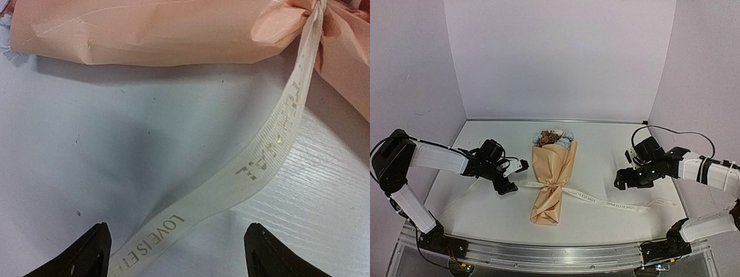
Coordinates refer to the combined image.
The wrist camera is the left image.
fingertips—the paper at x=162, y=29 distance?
10.6 centimetres
